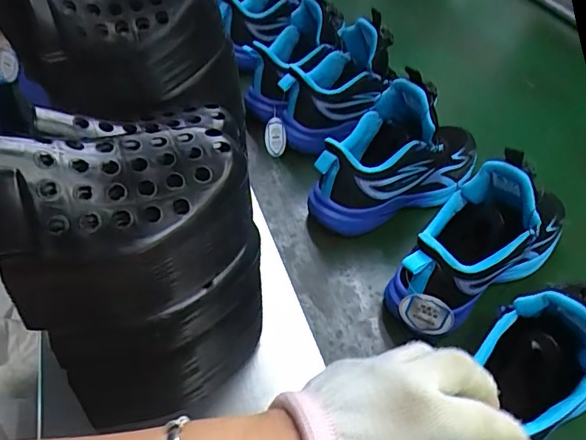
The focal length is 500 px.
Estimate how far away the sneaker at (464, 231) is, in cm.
50.0
